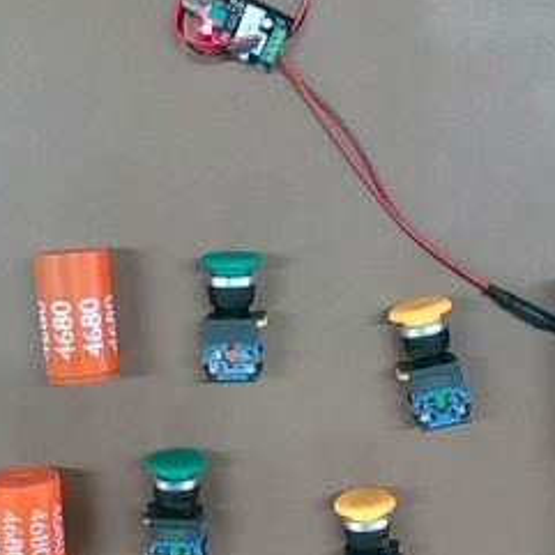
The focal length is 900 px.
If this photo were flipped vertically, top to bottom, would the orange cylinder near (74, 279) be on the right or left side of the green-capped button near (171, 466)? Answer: left
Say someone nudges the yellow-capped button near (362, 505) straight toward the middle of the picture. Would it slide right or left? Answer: left
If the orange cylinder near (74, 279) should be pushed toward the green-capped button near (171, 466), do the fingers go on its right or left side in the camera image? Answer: left
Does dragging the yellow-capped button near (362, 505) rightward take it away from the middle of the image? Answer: yes
